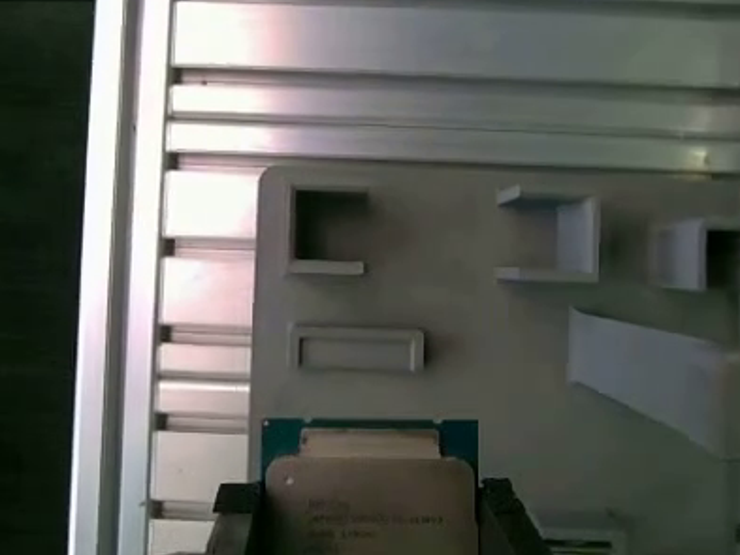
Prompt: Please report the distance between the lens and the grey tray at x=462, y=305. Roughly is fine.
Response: Approx. 34 cm

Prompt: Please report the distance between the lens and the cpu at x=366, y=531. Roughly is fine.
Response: Approx. 15 cm

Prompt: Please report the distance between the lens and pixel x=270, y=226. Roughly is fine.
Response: Approx. 33 cm

